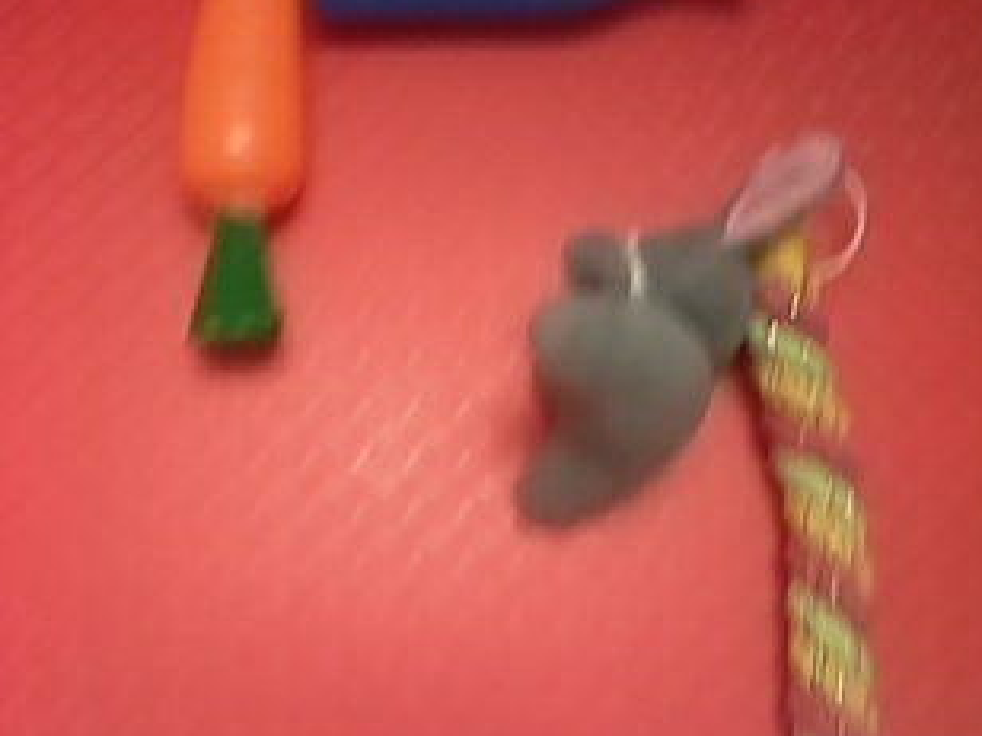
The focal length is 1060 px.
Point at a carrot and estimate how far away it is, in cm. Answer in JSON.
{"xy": [240, 100], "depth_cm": 24.8}
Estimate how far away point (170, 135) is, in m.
0.26
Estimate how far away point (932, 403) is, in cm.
25.0
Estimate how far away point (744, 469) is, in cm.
24.8
